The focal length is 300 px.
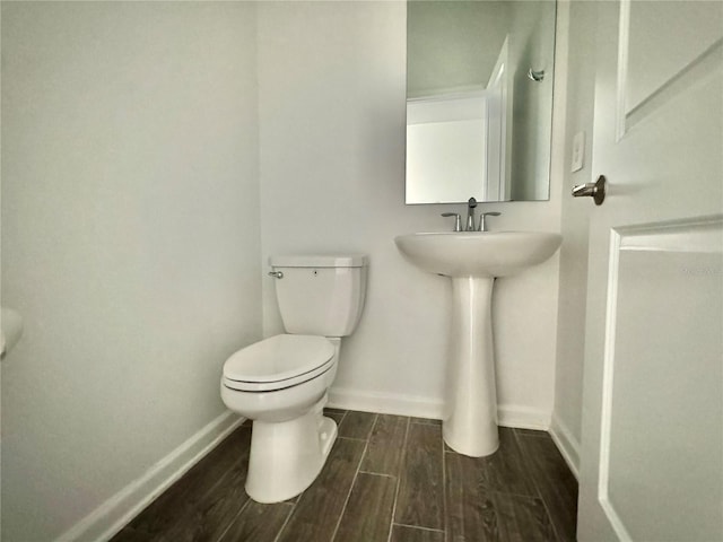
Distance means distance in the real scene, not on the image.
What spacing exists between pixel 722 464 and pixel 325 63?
1763mm

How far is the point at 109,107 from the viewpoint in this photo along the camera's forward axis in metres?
0.83

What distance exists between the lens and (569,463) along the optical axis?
3.53ft

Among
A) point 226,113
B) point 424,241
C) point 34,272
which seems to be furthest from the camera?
point 226,113

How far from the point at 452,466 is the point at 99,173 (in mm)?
1447

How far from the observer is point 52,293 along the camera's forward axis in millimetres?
719

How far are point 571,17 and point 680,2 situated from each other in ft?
3.46

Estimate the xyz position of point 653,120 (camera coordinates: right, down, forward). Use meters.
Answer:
(0.47, -0.24, 0.48)

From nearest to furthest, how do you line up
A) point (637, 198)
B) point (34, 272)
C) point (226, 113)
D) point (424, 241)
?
1. point (637, 198)
2. point (34, 272)
3. point (424, 241)
4. point (226, 113)

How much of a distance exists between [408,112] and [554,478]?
1558mm

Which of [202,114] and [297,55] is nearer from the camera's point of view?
[202,114]

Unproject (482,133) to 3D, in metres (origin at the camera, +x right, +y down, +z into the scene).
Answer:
(0.55, -0.62, 1.34)

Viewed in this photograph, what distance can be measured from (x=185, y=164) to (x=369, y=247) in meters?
0.82

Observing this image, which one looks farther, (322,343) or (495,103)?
(495,103)

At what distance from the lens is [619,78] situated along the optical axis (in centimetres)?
58

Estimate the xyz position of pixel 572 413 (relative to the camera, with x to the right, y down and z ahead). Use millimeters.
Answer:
(790, 536, 1121)

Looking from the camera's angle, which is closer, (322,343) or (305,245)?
(322,343)

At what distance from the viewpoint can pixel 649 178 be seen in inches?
19.2

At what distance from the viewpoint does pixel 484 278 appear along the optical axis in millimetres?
1122

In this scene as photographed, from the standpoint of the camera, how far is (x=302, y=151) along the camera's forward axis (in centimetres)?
150

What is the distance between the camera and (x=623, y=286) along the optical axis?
1.88ft

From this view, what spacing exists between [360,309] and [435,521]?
0.77 m

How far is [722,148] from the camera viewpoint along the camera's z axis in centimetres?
36
